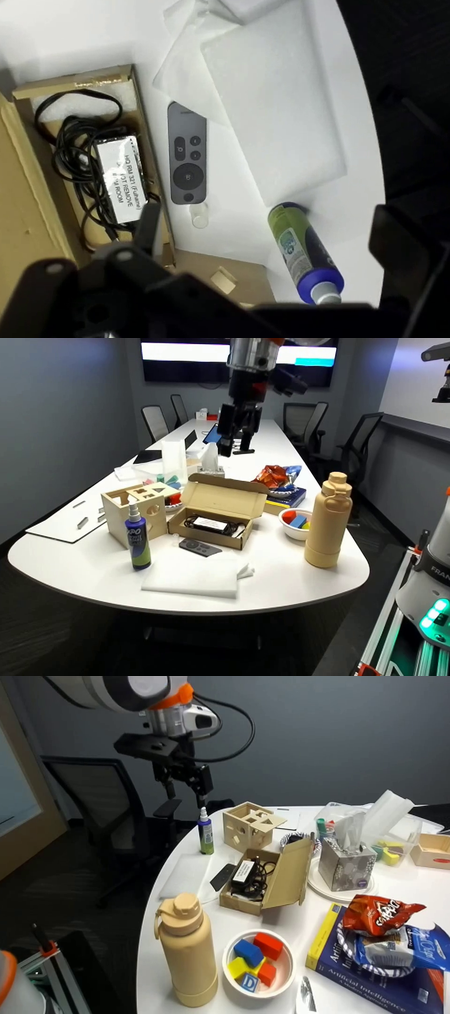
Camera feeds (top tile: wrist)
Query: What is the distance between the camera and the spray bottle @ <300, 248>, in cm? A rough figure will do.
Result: Around 46 centimetres
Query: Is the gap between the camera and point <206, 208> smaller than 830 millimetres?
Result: Yes
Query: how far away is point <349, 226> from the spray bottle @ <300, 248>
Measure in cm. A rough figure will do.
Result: Around 15 centimetres
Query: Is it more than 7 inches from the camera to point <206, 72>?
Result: Yes
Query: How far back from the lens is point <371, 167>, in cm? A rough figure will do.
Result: Around 54 centimetres
